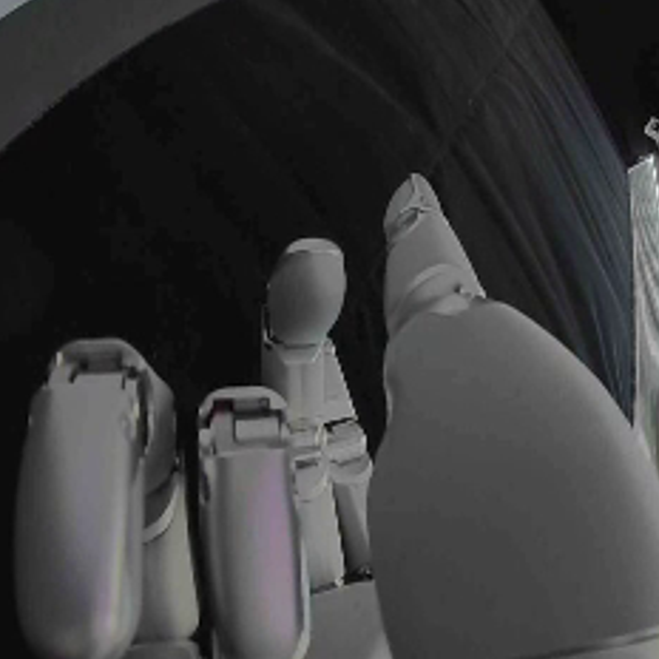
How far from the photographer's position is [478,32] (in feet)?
4.009

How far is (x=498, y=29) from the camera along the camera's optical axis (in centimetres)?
134.1

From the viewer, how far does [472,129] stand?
1.058 m

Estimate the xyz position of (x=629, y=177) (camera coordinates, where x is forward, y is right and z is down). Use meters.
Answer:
(2.429, 2.434, -1.074)

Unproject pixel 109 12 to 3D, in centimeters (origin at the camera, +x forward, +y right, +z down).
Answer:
(20.1, -15.0, -16.2)

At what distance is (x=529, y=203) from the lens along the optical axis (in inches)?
47.09

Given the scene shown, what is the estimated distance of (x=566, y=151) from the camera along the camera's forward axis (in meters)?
1.539

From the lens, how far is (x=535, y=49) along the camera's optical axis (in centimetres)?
158.0

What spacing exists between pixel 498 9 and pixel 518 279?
1.113m

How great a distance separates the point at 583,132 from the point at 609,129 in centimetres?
99.1

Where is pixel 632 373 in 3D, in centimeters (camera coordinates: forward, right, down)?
(166.7, 166.6, 18.5)

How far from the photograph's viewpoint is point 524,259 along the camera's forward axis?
43.35 inches

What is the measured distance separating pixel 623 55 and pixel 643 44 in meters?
0.171

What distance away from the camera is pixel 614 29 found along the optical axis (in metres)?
1.880

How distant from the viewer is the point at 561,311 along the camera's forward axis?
3.947ft

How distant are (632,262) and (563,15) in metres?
1.507

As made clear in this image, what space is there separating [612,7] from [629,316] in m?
1.783

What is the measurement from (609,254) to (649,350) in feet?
1.702
